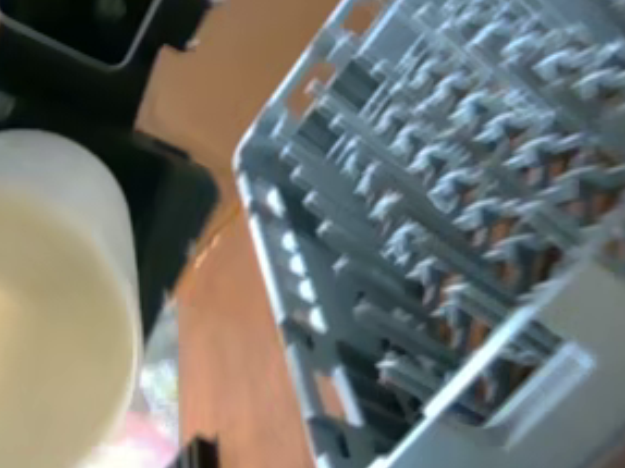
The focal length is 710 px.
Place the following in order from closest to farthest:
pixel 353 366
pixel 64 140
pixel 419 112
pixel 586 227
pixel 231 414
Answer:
pixel 64 140
pixel 586 227
pixel 353 366
pixel 419 112
pixel 231 414

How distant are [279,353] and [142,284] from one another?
0.469 meters

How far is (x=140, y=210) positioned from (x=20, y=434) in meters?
0.094

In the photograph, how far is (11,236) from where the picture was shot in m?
0.127

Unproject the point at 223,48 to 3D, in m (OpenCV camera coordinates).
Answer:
(-0.106, -0.217, 0.847)

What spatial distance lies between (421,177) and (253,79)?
360 millimetres

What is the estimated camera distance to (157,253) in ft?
0.681

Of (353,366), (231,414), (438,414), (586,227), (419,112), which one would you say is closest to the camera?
(438,414)

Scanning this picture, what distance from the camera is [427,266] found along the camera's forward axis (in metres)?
0.493

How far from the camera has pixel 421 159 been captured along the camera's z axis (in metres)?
0.579

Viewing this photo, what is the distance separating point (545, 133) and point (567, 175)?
63 mm

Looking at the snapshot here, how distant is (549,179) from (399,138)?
0.642 feet

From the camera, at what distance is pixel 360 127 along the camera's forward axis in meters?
0.688

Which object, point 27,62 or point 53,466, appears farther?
point 27,62

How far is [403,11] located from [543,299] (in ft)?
1.548

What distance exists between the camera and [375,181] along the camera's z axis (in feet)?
2.068

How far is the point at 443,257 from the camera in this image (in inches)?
19.29

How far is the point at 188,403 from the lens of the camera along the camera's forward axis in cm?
76.9

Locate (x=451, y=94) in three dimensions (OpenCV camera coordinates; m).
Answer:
(0.117, -0.116, 0.604)

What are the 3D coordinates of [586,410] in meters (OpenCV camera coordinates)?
(0.123, 0.079, 0.315)

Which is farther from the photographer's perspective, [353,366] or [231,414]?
[231,414]

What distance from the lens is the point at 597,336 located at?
11.74 inches

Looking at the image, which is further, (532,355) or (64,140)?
(532,355)
